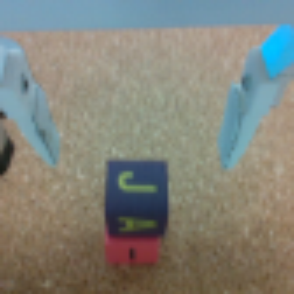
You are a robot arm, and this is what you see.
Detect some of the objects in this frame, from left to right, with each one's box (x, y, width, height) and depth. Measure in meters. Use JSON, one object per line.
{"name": "red block", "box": [105, 231, 56, 31], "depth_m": 0.232}
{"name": "dark blue letter block", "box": [105, 161, 63, 77], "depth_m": 0.204}

